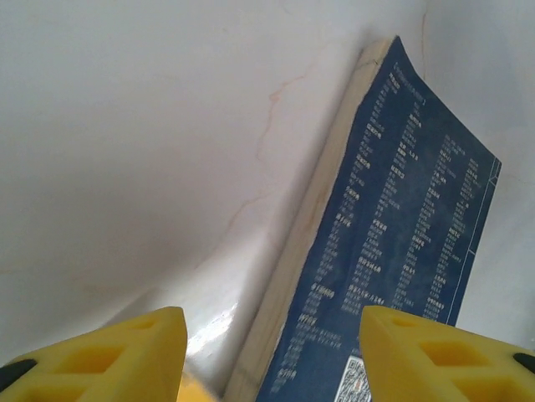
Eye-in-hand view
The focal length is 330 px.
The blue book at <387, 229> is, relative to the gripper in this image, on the right.
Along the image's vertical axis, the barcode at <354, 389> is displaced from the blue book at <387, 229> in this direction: down.
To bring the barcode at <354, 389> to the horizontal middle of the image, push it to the left.
